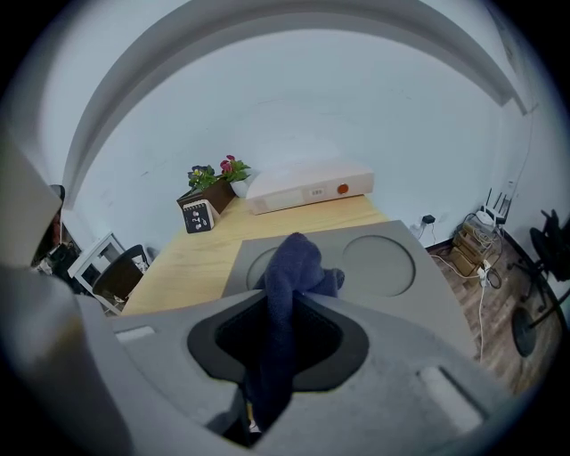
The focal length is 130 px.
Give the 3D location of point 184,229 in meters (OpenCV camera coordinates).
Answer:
(-0.334, 0.014, 0.403)

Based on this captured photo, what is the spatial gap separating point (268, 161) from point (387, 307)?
539 mm

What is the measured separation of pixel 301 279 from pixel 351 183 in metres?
0.283

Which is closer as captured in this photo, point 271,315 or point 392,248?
point 271,315

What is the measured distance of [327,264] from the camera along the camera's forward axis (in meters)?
0.137

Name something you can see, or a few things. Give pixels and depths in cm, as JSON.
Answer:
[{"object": "flat grey box", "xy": [374, 267], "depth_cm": 11.9}, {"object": "dark blue cloth", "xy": [293, 271], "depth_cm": 10.0}, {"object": "flat pink box", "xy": [308, 191], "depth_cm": 31.0}]

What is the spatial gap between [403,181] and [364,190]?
437mm

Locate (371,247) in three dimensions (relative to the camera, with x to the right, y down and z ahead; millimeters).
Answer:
(105, 26, 139)

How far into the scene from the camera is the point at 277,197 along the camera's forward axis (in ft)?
1.053

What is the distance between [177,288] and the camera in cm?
21.0

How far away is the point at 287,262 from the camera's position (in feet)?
0.337

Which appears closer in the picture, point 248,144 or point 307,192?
point 307,192

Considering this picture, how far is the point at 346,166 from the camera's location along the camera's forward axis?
0.343 metres

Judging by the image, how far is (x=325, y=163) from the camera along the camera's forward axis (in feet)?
1.355

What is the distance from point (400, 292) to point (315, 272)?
0.271 feet

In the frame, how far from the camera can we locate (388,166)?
47.1 cm

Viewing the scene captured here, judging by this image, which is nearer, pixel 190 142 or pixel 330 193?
pixel 330 193

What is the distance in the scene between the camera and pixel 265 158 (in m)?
0.487
